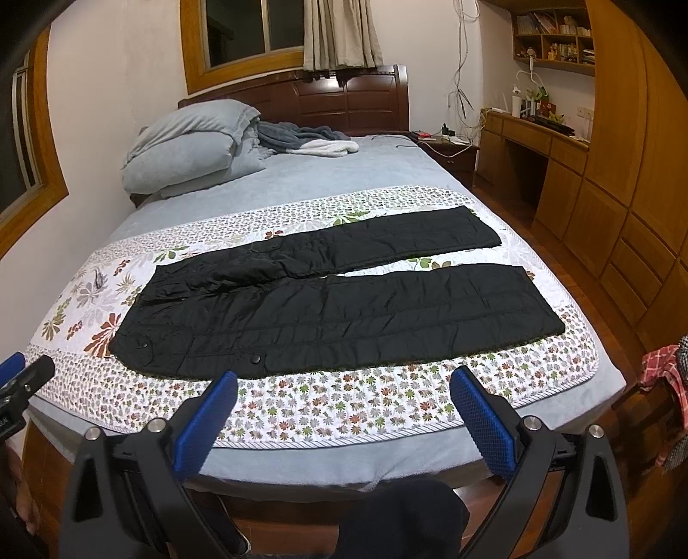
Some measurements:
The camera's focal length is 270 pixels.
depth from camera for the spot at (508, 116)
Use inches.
54.2 in
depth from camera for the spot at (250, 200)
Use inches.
37.7 in
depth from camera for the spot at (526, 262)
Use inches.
20.8 in
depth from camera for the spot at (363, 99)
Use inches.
61.6 in
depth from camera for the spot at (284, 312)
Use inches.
18.5 in
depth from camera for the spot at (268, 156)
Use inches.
54.1 in
